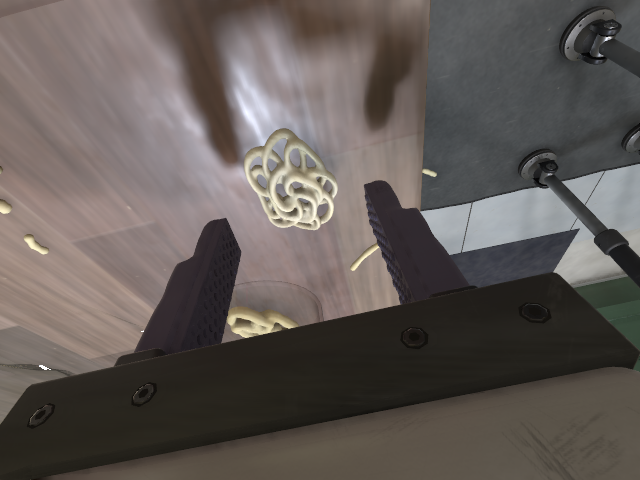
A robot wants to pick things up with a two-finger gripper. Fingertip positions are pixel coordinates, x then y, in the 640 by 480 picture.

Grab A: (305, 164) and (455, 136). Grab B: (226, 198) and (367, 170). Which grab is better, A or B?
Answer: B

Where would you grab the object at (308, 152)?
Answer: [[239, 199], [355, 171]]

